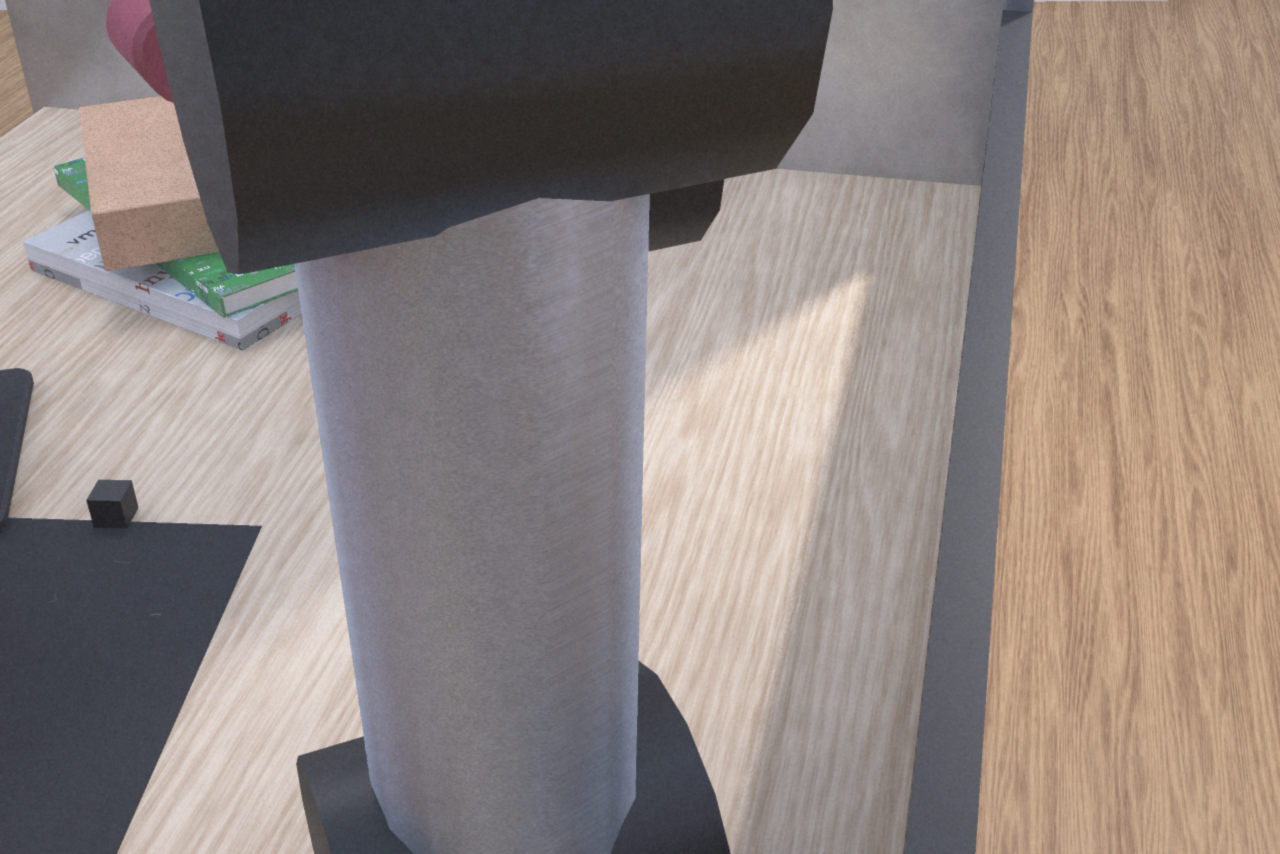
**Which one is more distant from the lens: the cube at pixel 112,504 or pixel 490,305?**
the cube at pixel 112,504

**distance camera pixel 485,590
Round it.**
14 in

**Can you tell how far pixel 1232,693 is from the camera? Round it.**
68 in

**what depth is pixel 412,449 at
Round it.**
13 in

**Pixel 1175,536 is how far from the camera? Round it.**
78 in

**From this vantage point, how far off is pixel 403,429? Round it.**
13 in

